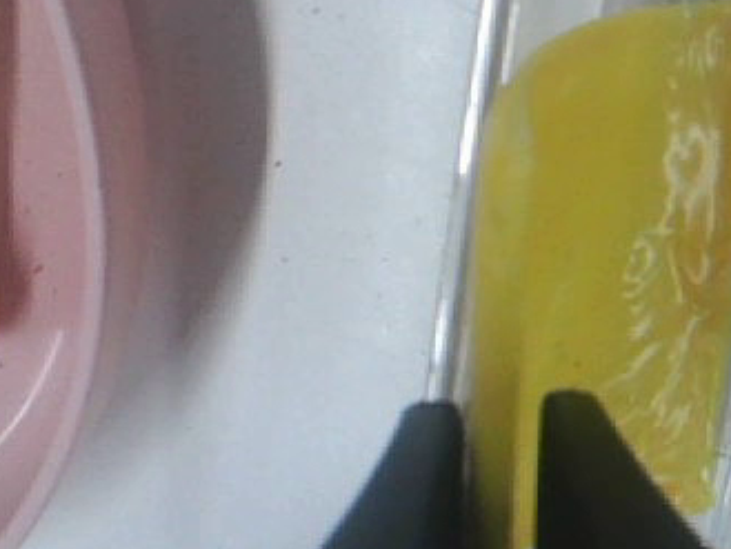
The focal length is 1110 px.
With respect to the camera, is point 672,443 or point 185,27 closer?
point 672,443

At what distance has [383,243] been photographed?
0.186 m

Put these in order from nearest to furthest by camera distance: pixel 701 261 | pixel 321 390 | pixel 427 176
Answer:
1. pixel 701 261
2. pixel 427 176
3. pixel 321 390

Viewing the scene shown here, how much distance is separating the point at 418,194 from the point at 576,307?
4.7 cm

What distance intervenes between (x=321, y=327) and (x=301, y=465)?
0.028 m

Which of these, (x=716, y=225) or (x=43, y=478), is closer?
(x=716, y=225)

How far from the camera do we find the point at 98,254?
0.529ft

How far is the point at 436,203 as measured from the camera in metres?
0.180

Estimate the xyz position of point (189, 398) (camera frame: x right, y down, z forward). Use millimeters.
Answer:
(-32, 22, 210)

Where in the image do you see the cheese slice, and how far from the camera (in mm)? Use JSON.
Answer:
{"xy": [629, 256], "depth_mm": 144}

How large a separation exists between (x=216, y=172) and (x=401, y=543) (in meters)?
0.113

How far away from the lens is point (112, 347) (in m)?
0.178

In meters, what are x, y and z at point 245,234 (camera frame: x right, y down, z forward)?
(-0.020, -0.007, 0.194)

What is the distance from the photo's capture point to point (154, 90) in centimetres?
18.8

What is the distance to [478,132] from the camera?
0.566 feet

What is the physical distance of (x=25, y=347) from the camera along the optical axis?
205mm

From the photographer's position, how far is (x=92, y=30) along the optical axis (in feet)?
0.514

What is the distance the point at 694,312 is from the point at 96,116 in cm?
8.7
